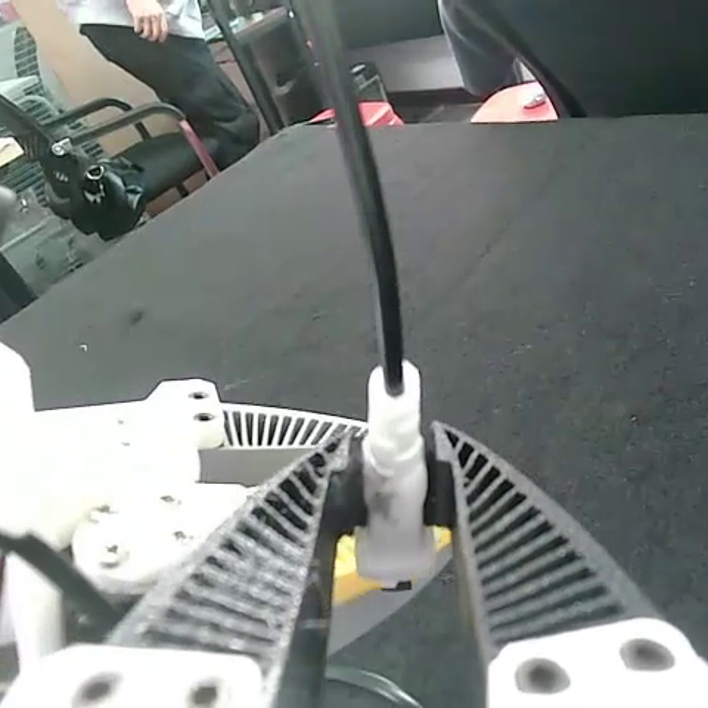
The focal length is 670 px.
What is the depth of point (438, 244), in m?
0.426
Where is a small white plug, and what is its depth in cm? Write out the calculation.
Position in the image: (390, 509)
Edges: (362, 476), (427, 470)
Size in the image = sqrt((427 - 362)^2 + (476 - 470)^2) = 65 px
Real size: about 1.2 cm
Distance = focal length * real size / size in the image = 670 * 1.2 / 65 = 12.4 cm
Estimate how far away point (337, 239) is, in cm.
48.2
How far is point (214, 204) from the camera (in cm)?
62.4
